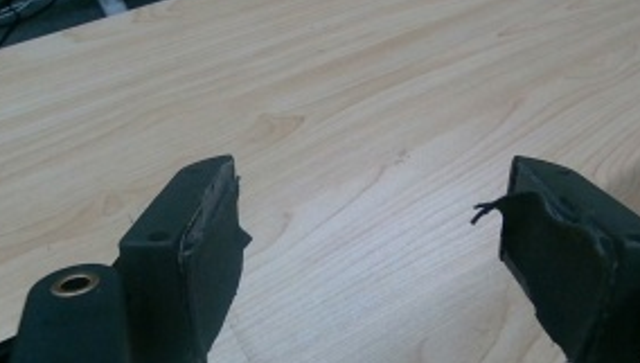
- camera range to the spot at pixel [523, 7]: 398 millimeters
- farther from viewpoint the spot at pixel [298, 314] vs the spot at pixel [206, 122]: The spot at pixel [206, 122]
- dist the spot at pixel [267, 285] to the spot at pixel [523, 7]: 314 millimeters
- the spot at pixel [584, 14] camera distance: 391 millimeters
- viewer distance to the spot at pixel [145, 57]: 360 millimeters
